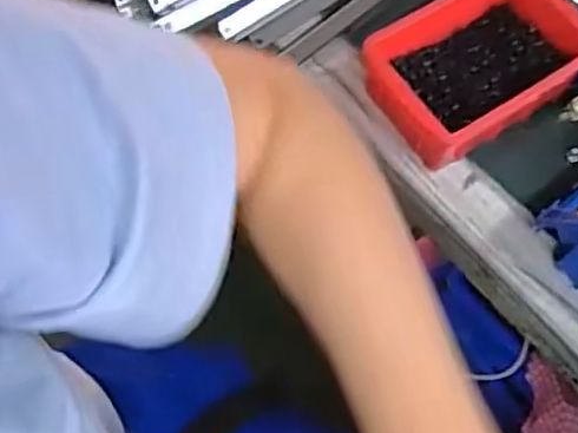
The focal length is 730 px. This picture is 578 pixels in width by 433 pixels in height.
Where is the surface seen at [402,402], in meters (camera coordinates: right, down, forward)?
(0.046, 0.075, 0.296)

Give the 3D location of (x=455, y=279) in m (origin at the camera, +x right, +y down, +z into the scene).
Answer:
(0.150, 0.056, 0.650)

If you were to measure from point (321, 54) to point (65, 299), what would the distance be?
36.4 cm

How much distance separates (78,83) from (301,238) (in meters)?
0.134

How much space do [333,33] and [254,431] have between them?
1.004 feet

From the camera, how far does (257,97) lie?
1.070 feet

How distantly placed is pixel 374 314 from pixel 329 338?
0.022 metres

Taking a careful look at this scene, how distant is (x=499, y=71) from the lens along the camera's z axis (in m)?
0.532

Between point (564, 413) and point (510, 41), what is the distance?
299 millimetres

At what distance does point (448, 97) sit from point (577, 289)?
0.160 metres

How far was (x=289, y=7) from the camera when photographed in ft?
1.778

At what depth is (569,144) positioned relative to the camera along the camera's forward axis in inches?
20.53

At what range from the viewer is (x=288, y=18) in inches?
21.20

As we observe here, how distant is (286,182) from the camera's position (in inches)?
12.59

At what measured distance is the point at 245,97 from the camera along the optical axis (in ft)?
1.065

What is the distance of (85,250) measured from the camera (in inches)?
8.20

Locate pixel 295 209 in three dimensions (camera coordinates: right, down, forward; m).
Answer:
(0.003, -0.003, 0.319)

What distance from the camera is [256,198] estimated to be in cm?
31.9
